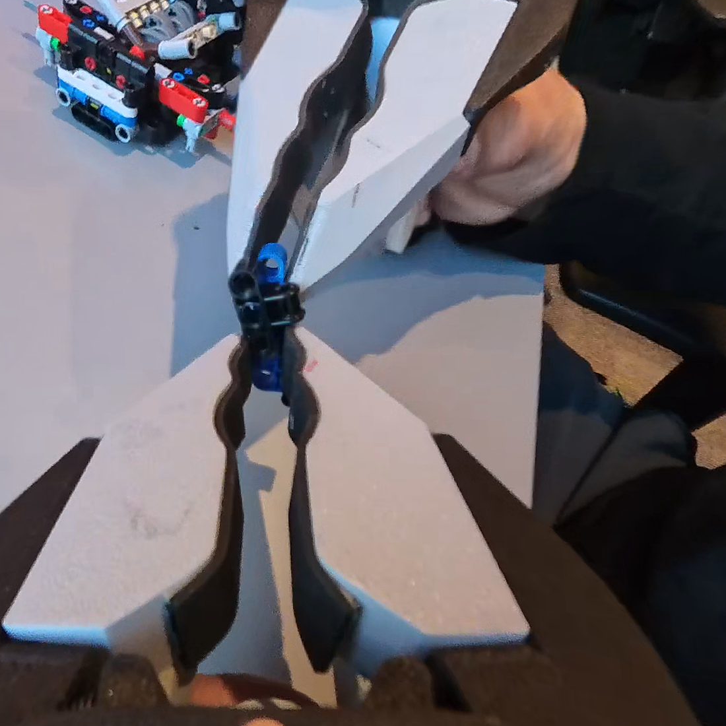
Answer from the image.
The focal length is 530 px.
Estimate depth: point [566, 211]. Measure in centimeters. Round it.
28

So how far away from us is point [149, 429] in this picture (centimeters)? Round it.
9

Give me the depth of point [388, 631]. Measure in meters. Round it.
0.07

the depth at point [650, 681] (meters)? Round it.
0.06

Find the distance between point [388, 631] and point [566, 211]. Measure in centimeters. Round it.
25

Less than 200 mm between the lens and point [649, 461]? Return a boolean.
False

